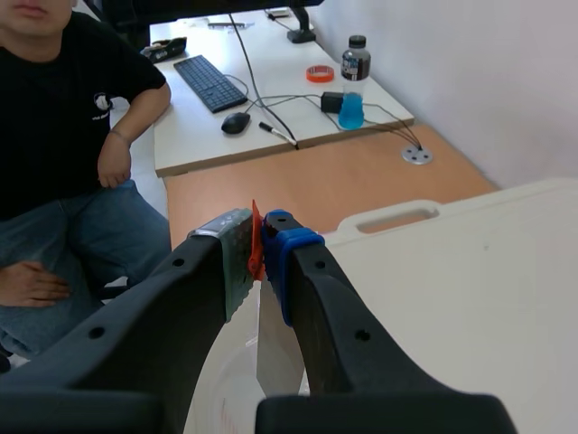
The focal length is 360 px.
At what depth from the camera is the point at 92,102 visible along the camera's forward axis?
0.86 metres

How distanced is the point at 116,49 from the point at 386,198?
75.9 centimetres

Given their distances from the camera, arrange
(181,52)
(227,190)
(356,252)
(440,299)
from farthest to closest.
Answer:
(181,52)
(227,190)
(356,252)
(440,299)

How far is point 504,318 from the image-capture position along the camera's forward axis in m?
0.32

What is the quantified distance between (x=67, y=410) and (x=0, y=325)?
980 millimetres

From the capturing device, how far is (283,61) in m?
1.25

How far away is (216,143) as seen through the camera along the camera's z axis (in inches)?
35.66

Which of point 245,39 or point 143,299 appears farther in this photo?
point 245,39

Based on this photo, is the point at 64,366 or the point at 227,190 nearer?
the point at 64,366

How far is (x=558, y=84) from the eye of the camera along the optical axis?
58.3cm

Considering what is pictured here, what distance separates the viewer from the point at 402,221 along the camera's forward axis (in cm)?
42.3

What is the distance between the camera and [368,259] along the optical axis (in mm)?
370

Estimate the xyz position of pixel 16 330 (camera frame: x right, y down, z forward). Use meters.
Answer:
(-0.617, 0.257, 0.774)

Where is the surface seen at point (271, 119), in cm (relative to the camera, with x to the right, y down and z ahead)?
(-6.4, -26.1, 97.2)

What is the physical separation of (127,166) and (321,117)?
1.754 ft

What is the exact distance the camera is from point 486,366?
28.9cm

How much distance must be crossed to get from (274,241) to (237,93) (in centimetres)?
103.4

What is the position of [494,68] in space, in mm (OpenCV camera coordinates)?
(399, -292, 697)

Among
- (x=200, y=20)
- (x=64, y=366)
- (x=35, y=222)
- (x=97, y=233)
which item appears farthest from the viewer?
(x=200, y=20)

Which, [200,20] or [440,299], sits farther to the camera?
[200,20]

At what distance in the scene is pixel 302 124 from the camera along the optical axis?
95.0 centimetres

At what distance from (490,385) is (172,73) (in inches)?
50.12

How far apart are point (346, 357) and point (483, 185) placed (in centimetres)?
82.0
